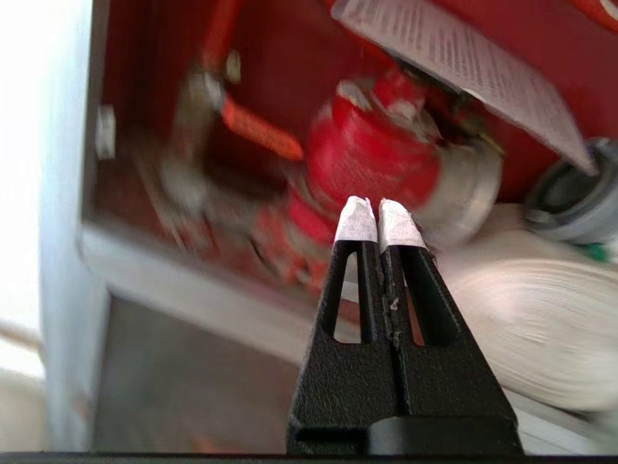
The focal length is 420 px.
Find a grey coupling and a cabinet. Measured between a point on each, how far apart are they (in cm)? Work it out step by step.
Grey coupling: at (585, 190), depth ≈ 37.1 cm
Cabinet: at (66, 190), depth ≈ 34.9 cm
Gap in the image plane ≈ 44.3 cm
Depth gap = 37.1 - 34.9 = 2.2 cm
Total distance = √(gap in the image plane² + depth gap²) = √(44.3² + 2.2²) = 44.4 cm
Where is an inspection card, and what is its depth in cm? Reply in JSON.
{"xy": [461, 66], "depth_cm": 27.8}
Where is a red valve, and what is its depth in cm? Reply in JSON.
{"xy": [376, 151], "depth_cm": 33.5}
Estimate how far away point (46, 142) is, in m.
0.314
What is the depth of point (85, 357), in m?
0.549
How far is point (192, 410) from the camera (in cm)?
61.4
